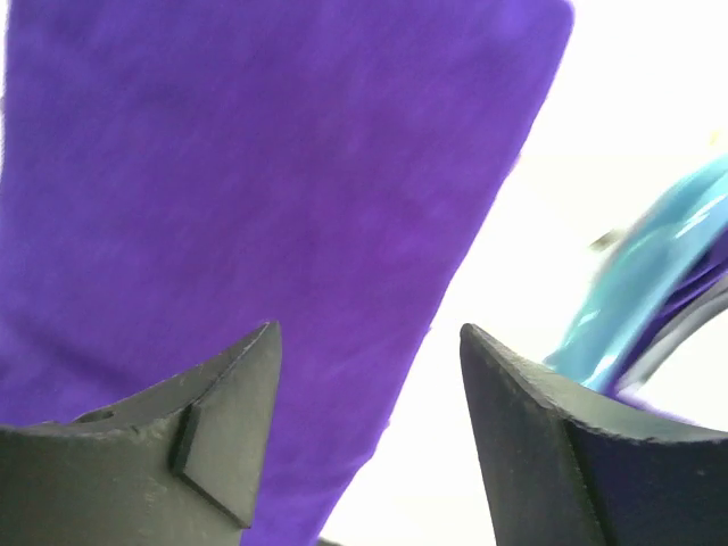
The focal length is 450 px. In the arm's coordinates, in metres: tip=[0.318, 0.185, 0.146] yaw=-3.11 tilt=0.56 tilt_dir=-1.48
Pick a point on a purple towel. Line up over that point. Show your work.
Purple towel: pixel (225, 165)
Going straight down, the gripper lands at: (379, 240)
Gap right in the image ~ -0.090 m
Gap up in the image ~ 0.045 m
Image right, in the arm's axes = (cos(yaw), sin(yaw)) = (cos(-3.11), sin(-3.11)) = (-1.000, -0.032)
Image up, in the arm's axes = (-sin(yaw), cos(yaw)) = (0.032, -1.000)
Move = gap right * image right + gap up * image up = -0.090 * (-1.000, -0.032) + 0.045 * (0.032, -1.000) = (0.091, -0.042) m
Goal = tip + move = (0.318, 0.185) + (0.091, -0.042) = (0.409, 0.143) m
Distance to move = sqrt(0.091**2 + (-0.042)**2) = 0.100 m
Lined up before the move (within 0.02 m)? 0.100 >= 0.02, so no
